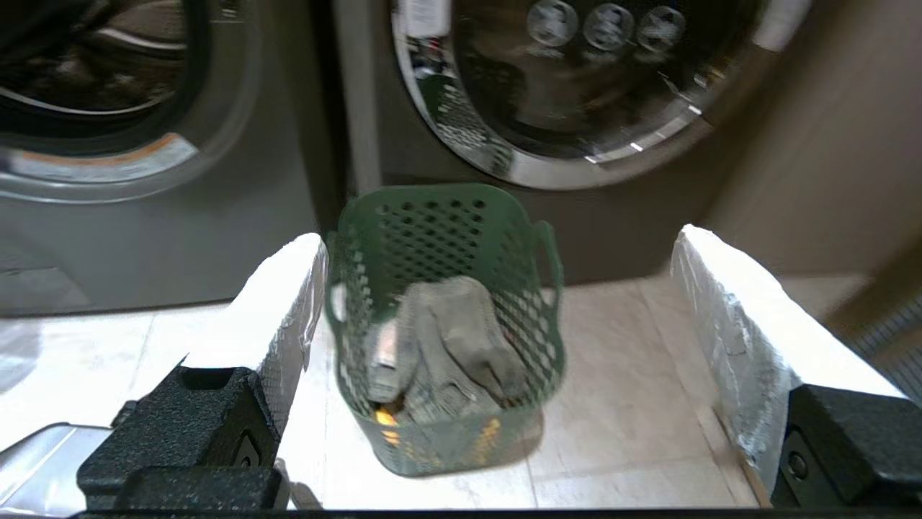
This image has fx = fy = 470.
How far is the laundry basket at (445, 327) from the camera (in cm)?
74.7
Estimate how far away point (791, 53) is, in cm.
67.5
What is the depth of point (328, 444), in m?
0.79
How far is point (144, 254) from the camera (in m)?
0.80
